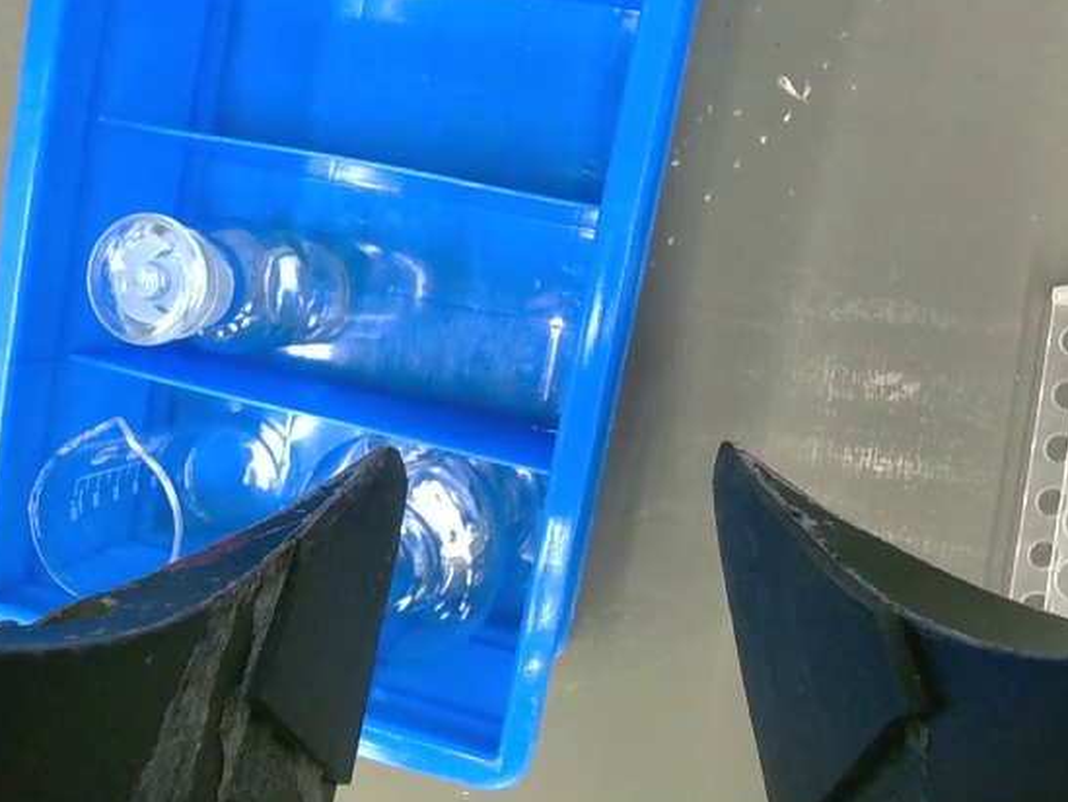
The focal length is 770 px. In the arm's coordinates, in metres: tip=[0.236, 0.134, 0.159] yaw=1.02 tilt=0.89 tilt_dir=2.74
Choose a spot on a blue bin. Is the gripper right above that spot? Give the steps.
Blue bin: at (436, 71)
Where the gripper would land: (606, 432)
Offset right in the image ≈ -0.076 m
Offset up in the image ≈ 0.133 m
Image right, in the arm's axes = (cos(yaw), sin(yaw)) = (cos(1.02), sin(1.02)) = (0.523, 0.852)
Image up, in the arm's axes = (-sin(yaw), cos(yaw)) = (-0.852, 0.523)
Move = offset right × image right + offset up × image up = -0.076 × (0.523, 0.852) + 0.133 × (-0.852, 0.523) = (-0.153, 0.005) m
Target = tip + move = (0.236, 0.134) + (-0.153, 0.005) = (0.083, 0.139) m
Length of the move = √((-0.153)² + 0.005²) = 0.153 m
Lined up (within 0.02 m)? 0.153 ≥ 0.02, so no
